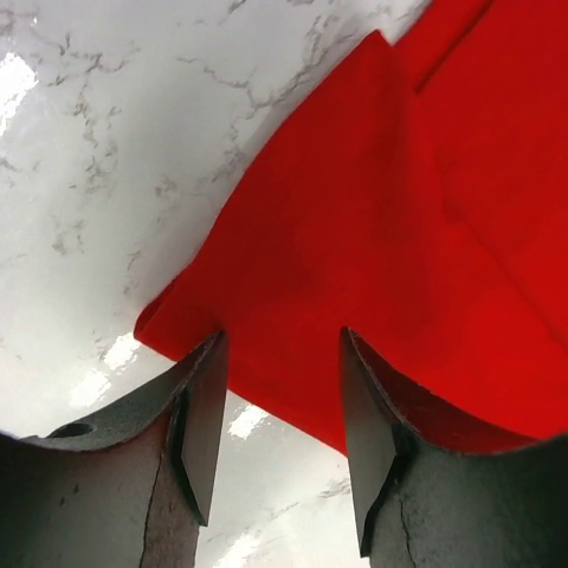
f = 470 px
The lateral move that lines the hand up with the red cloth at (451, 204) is 6 cm right.
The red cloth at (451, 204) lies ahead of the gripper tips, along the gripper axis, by 5 cm.
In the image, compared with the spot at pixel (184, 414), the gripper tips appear higher.
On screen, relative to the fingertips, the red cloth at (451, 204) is higher.
